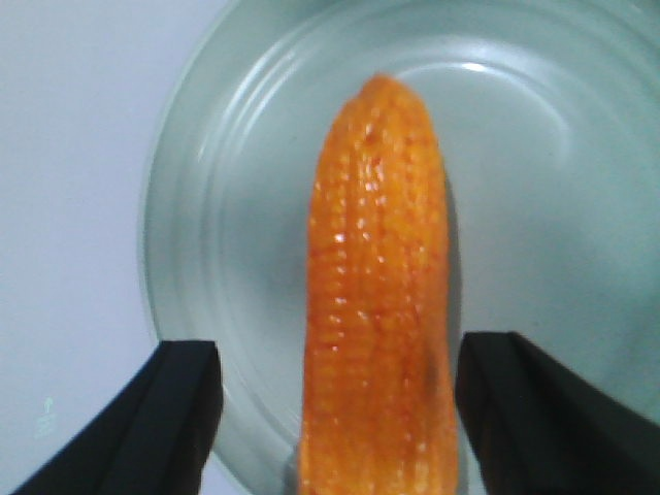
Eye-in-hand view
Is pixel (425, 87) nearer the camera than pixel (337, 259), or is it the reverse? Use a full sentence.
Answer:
Of pixel (425, 87) and pixel (337, 259), the camera is closer to pixel (337, 259).
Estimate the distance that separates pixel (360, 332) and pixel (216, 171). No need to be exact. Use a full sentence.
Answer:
The real-world distance between pixel (360, 332) and pixel (216, 171) is approximately 0.09 metres.
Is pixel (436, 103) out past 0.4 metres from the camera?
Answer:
No.
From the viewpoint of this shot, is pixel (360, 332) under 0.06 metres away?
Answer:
No.
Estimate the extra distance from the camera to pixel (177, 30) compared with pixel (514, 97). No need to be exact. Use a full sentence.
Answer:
Measured from the camera, pixel (177, 30) sits behind pixel (514, 97) by 0.06 metres.
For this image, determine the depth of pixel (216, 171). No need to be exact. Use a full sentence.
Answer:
Pixel (216, 171) sits 0.19 metres from the camera.
